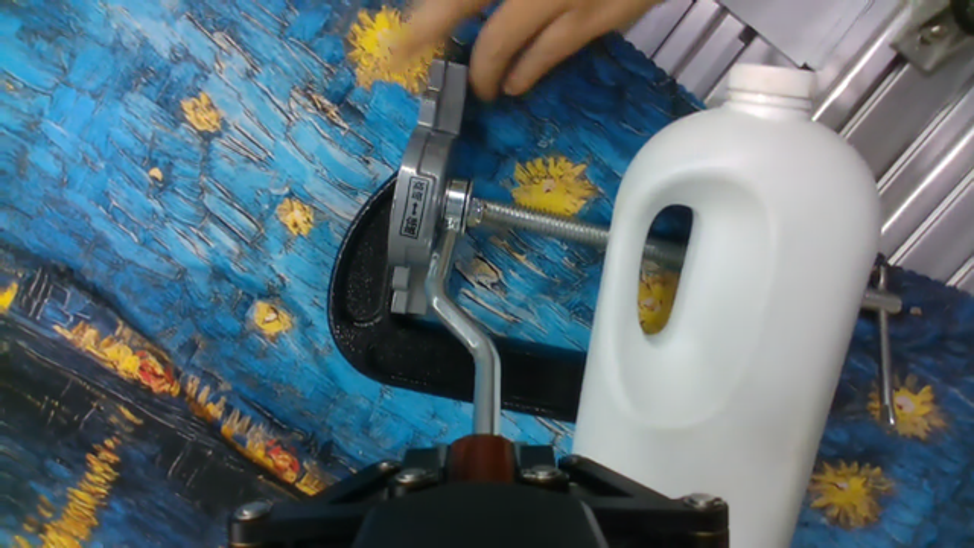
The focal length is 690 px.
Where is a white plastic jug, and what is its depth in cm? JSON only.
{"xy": [708, 393], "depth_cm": 33.5}
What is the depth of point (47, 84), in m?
0.407
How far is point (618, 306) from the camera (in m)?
0.353
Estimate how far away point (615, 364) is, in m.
0.351
